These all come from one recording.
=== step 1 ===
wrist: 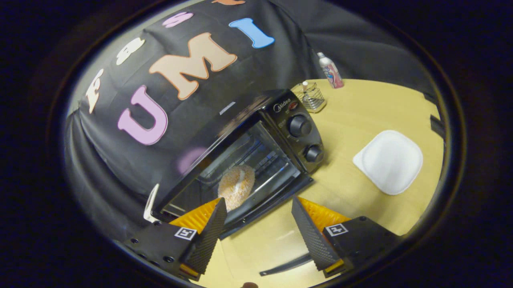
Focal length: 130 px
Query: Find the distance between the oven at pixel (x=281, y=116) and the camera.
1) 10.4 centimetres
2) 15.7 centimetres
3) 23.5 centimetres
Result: 2
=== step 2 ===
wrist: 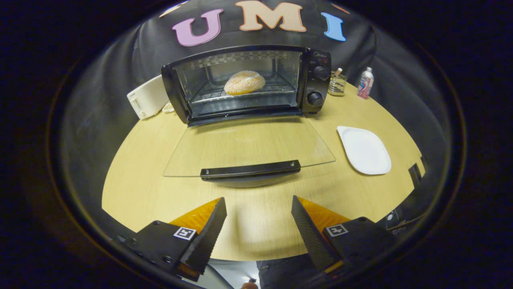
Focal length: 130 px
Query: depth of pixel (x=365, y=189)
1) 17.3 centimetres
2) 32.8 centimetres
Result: 1
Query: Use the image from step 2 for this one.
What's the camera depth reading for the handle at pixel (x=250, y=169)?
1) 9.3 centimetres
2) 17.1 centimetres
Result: 2
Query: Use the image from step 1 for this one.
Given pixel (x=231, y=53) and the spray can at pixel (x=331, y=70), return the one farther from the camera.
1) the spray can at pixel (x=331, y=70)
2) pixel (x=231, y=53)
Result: 2
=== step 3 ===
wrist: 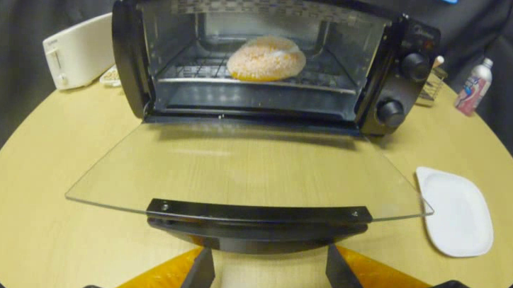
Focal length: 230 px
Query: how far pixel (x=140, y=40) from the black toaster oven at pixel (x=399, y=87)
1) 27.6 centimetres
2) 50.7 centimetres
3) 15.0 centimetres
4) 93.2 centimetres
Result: 1
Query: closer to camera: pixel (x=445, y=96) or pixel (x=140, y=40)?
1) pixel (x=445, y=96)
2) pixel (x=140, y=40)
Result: 2
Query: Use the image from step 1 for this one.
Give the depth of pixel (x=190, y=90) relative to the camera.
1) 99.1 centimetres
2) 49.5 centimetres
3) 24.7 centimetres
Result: 2
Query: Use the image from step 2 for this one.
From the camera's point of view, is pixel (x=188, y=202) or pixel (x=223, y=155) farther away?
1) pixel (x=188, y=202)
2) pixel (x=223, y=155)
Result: 2
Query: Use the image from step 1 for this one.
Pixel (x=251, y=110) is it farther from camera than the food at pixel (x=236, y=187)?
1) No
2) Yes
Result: 1
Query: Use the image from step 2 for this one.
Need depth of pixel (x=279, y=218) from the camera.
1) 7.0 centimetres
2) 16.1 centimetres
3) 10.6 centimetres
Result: 2
